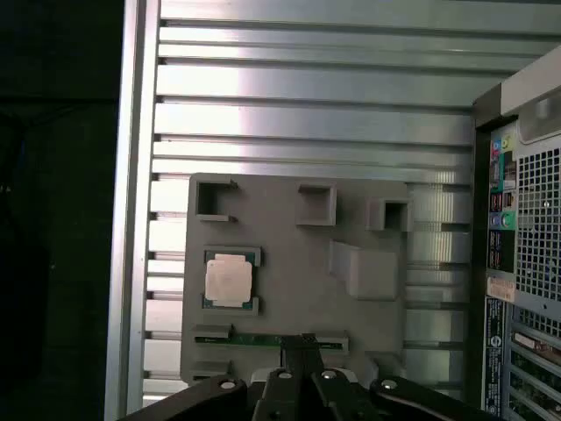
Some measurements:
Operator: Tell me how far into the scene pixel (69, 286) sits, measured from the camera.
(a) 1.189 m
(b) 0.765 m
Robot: a
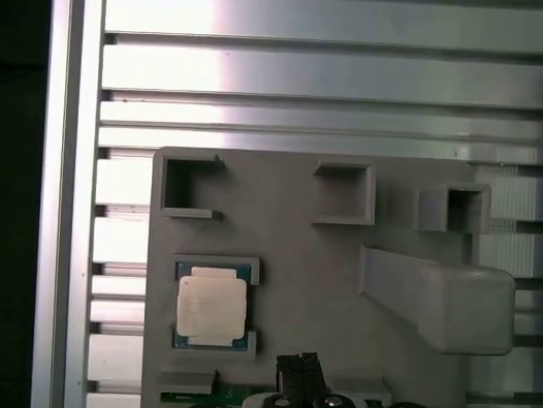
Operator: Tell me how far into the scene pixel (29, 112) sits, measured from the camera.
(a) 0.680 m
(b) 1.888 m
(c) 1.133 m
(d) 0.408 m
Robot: c
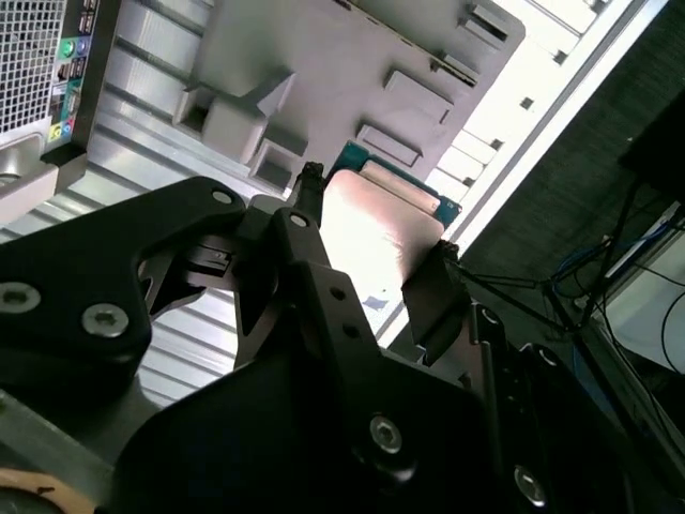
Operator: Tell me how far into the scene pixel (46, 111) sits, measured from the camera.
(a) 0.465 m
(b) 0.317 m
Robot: b
